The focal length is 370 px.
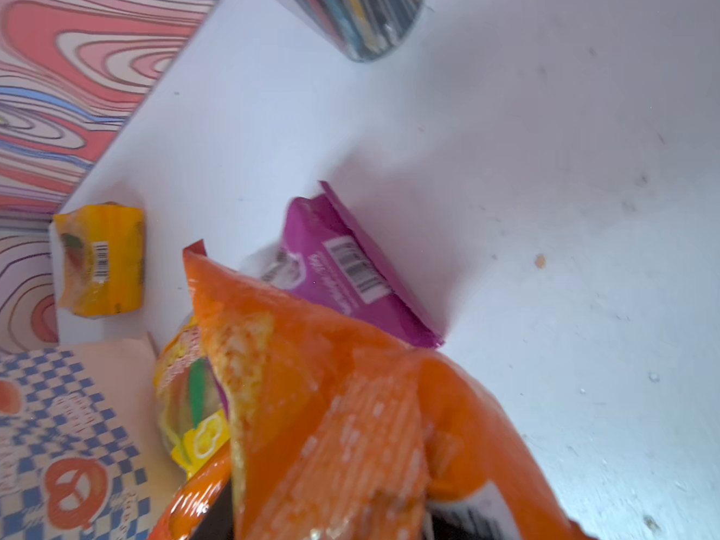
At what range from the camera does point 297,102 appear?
33.5 cm

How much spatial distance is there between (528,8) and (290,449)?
274 millimetres

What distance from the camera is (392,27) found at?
0.263 m

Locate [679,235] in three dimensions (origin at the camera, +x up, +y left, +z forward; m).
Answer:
(0.017, -0.163, 0.193)

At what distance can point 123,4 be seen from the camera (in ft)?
1.333

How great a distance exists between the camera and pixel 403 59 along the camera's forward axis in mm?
276

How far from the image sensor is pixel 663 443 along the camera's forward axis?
0.651 ft

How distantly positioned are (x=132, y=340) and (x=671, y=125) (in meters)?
0.549

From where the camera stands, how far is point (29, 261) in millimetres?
710

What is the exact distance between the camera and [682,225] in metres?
0.193

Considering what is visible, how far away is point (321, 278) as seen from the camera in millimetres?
220

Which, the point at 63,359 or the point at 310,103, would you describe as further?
the point at 63,359

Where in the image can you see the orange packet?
(328, 403)

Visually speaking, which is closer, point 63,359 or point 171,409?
point 171,409

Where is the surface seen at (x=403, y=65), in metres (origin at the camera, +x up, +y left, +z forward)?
(0.148, -0.033, 0.276)

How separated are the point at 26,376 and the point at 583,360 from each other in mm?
464

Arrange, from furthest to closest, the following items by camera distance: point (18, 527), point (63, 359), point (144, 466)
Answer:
point (63, 359)
point (144, 466)
point (18, 527)

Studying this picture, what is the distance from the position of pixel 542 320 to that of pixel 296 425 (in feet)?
0.653
